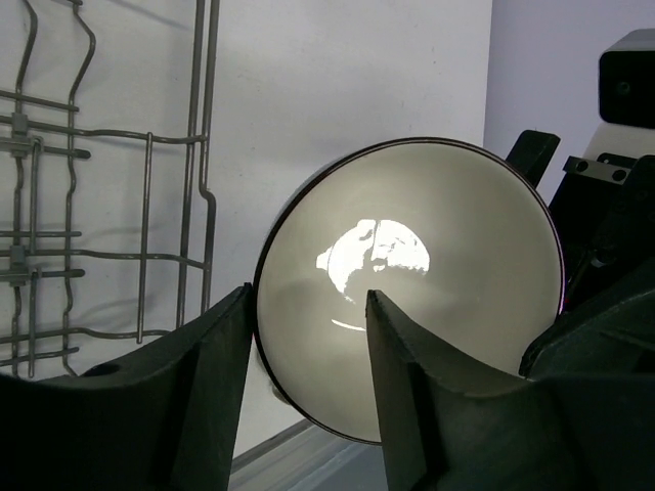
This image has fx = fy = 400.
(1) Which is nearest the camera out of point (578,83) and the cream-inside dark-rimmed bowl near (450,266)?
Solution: Pretty sure it's the cream-inside dark-rimmed bowl near (450,266).
